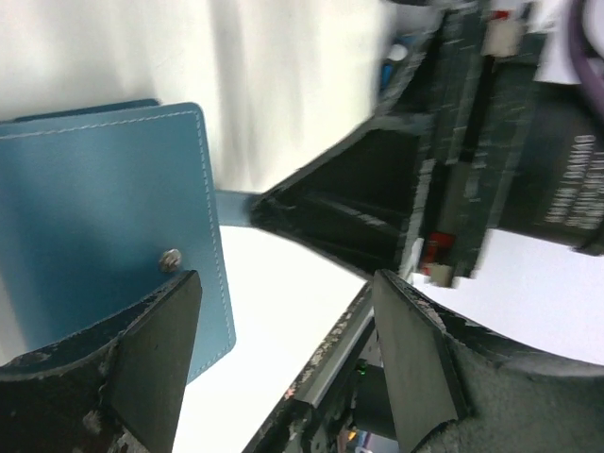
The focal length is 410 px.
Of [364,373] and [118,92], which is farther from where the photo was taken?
[364,373]

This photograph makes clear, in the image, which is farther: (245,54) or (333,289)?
(333,289)

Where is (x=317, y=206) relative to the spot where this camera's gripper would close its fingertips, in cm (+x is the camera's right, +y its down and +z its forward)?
(1.3, -2.8, 2.2)

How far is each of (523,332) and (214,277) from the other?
62.4 cm

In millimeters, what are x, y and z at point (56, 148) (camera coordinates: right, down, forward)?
(-65, -20, 105)

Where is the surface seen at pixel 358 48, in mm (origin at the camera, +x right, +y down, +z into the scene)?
(51, -163, 374)

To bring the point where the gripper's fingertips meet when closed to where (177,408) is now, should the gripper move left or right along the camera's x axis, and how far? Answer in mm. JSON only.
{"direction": "left", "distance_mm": 30}

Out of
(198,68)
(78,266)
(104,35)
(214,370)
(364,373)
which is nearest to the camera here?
(78,266)

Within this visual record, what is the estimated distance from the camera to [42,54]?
0.408 feet

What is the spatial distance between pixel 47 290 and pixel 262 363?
176mm

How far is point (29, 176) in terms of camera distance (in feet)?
0.334

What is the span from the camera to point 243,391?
0.246 meters

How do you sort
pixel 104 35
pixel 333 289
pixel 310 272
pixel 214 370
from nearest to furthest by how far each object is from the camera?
pixel 104 35 → pixel 214 370 → pixel 310 272 → pixel 333 289

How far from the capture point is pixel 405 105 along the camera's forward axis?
14.1cm

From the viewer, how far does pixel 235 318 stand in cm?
23.2

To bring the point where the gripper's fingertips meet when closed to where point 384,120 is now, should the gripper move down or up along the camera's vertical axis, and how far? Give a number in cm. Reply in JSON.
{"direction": "up", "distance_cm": 5.6}

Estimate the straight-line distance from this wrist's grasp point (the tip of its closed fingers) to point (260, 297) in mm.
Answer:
111

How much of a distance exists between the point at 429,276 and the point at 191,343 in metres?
0.090

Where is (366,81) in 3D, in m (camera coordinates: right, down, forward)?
(0.063, -0.143, 0.404)

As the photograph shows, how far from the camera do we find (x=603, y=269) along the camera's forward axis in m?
0.557

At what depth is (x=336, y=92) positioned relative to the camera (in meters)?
0.337

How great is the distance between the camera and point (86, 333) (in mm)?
88

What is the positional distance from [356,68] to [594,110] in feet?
0.876

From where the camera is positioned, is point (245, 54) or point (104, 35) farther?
point (245, 54)

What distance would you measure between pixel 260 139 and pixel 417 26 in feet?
1.102

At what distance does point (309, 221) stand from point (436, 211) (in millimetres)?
53

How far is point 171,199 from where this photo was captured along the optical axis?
0.139 m
